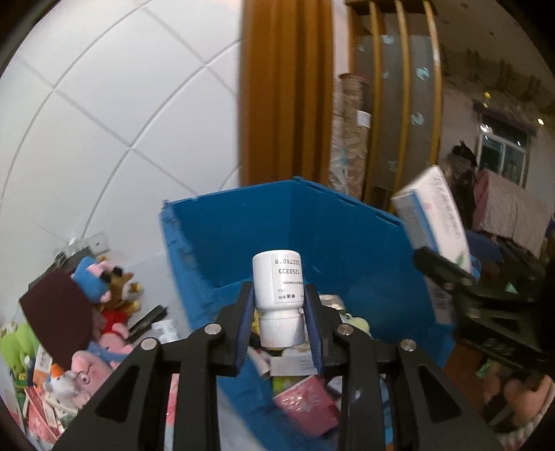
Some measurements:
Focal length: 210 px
<question>Can you tell how far the white pill bottle at pixel (x=276, y=288) is from the camera? Report lengths in cm.</question>
<answer>10.4</answer>
<question>Which is closer: the white medicine box at pixel (x=434, y=215), the point at (x=231, y=352)?</question>
<answer>point at (x=231, y=352)</answer>
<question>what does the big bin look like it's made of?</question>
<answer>Blue plastic</answer>
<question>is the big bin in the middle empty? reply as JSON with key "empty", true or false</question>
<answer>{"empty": false}</answer>
<question>What's nearer the camera in this picture, the point at (x=259, y=202) or the blue bin at pixel (x=347, y=236)?</question>
<answer>blue bin at pixel (x=347, y=236)</answer>
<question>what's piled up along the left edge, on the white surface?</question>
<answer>Colorful plush toys</answer>
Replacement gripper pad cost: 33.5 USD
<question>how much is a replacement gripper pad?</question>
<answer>A replacement gripper pad costs 33.5 USD.</answer>
